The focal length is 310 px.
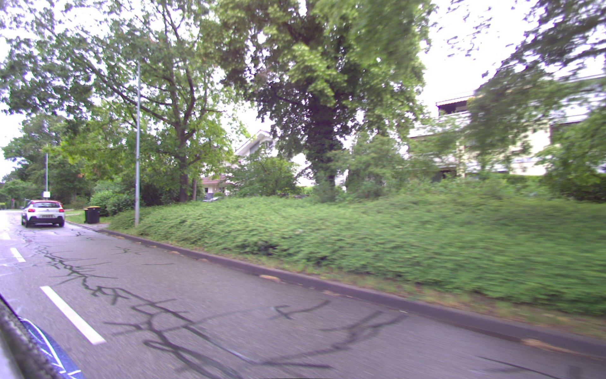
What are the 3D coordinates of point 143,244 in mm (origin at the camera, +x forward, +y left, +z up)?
(11271, 5556, -1945)

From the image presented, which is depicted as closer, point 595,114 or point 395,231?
point 395,231

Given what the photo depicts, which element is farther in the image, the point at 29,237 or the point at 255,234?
the point at 29,237

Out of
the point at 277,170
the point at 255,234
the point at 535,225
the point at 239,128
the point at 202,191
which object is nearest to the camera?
the point at 535,225

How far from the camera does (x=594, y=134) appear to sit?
918 centimetres

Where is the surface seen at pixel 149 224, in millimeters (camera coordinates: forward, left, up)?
(12194, 5773, -1362)

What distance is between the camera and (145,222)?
12510 mm

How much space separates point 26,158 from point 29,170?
4748 millimetres

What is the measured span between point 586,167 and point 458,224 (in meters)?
6.70

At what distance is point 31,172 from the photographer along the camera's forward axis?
48.6 meters

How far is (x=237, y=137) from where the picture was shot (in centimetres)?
2291

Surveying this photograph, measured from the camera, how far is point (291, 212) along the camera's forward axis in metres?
9.10

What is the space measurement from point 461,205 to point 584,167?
16.6 ft

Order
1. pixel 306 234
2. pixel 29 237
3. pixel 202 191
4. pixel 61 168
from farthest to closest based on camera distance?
pixel 61 168
pixel 202 191
pixel 29 237
pixel 306 234

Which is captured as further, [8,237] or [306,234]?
[8,237]

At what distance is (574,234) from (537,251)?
1.24 metres

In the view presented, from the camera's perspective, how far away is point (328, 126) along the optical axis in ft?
53.1

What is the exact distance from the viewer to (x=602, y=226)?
17.0 ft

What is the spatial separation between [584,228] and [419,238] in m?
2.68

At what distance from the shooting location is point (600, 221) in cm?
549

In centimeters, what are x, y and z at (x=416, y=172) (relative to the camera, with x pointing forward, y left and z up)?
(1255, -471, 63)

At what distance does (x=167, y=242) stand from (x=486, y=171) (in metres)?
12.0

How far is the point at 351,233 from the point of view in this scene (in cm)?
667
